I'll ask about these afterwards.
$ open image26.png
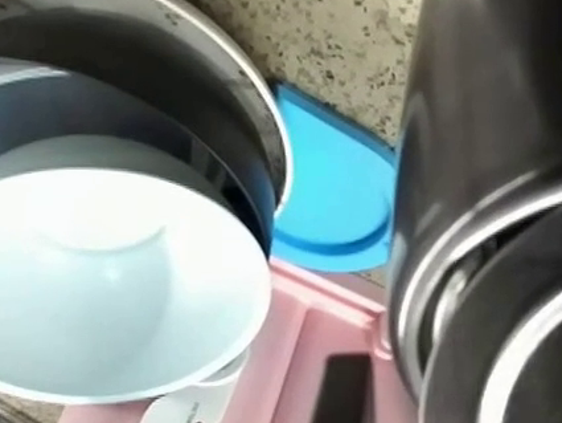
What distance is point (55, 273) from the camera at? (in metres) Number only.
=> 0.48
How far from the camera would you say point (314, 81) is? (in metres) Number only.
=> 0.46
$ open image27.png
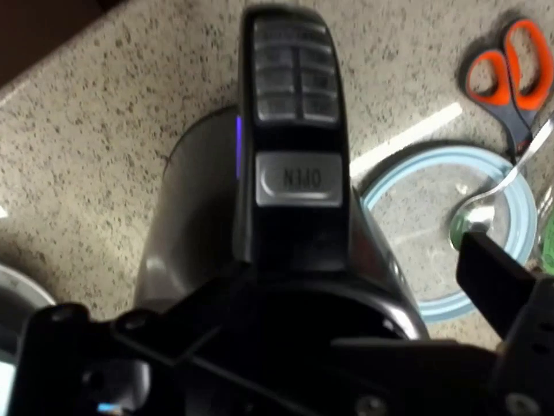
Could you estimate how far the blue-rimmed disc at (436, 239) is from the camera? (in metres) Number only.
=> 0.42
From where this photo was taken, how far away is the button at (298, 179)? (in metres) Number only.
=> 0.15
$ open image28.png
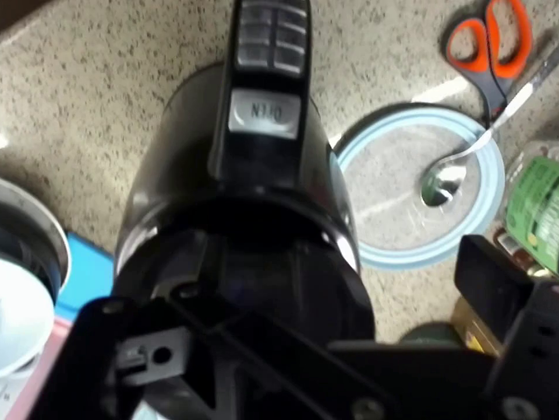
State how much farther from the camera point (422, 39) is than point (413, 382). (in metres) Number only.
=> 0.30
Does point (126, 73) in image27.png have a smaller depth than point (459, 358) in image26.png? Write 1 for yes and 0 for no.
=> 0
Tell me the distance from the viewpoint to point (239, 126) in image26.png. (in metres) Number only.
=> 0.44
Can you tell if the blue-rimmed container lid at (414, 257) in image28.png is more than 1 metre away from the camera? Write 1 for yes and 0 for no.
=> 0
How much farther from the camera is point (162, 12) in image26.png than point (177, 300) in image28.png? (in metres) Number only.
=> 0.31
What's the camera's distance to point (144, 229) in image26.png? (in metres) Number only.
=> 0.49
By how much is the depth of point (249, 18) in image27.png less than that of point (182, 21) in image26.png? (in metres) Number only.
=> 0.25
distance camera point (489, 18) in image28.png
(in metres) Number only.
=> 0.37
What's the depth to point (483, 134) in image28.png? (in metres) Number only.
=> 0.42
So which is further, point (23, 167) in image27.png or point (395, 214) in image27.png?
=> point (395, 214) in image27.png
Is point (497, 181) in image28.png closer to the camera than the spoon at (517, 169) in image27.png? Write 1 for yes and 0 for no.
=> 0
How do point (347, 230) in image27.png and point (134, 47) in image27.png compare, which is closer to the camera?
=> point (347, 230) in image27.png
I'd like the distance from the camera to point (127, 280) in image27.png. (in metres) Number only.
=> 0.40
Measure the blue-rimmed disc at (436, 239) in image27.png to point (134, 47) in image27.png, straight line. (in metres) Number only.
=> 0.33
